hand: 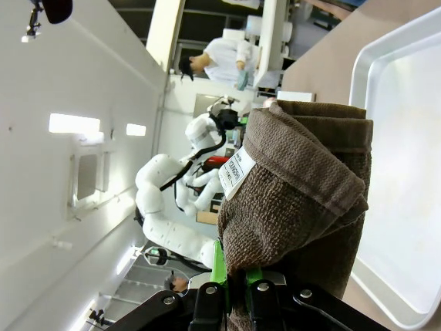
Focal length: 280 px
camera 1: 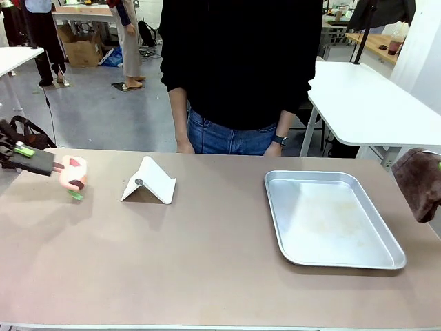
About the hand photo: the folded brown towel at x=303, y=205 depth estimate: 0.11 m.
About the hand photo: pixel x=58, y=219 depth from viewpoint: 2.48 m.
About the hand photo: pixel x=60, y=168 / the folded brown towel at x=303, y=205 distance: 2.88 m.
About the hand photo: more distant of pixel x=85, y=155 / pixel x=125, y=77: Pixel x=125, y=77.
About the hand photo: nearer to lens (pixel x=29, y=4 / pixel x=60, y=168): Pixel x=29, y=4.
